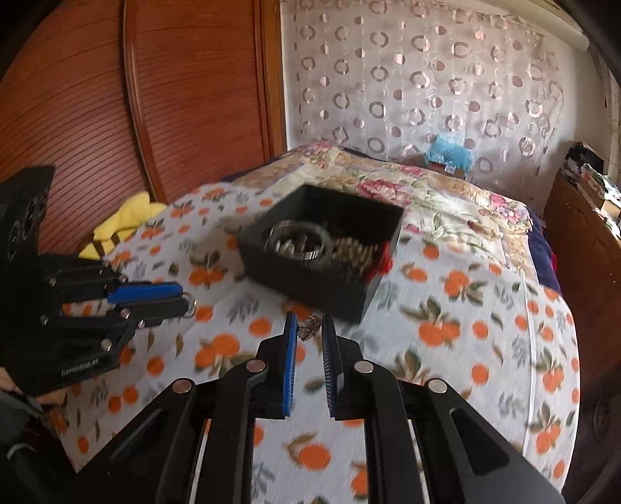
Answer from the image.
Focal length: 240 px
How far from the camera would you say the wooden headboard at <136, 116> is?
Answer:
The wooden headboard at <136, 116> sits about 21.8 inches away.
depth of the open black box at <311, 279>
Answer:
That's 7.5 inches.
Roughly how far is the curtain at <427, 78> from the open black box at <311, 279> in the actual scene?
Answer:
Looks like 77.2 inches.
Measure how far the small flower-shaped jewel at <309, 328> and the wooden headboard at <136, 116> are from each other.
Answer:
That's roughly 36.3 inches.
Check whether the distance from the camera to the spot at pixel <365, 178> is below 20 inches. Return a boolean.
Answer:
false
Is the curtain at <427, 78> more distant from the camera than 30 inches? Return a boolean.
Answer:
true
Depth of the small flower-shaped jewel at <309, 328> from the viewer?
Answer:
It's about 4.7 inches away.
